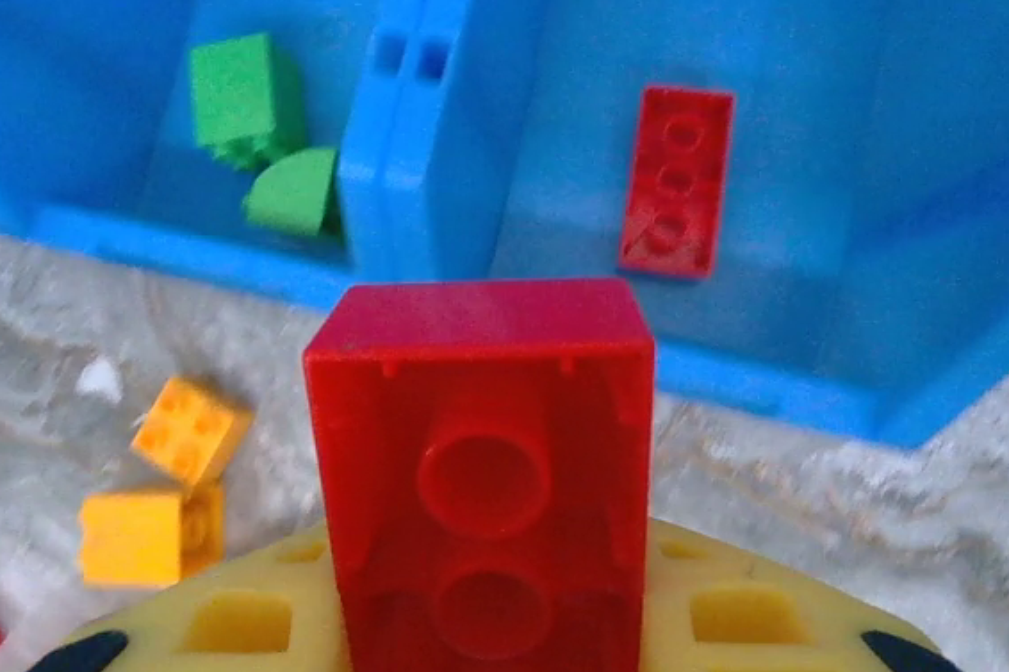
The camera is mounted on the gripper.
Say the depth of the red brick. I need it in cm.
Approx. 6.2 centimetres.
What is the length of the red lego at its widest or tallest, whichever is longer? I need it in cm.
Approx. 6.7 centimetres.
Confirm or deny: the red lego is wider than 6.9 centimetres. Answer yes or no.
No.
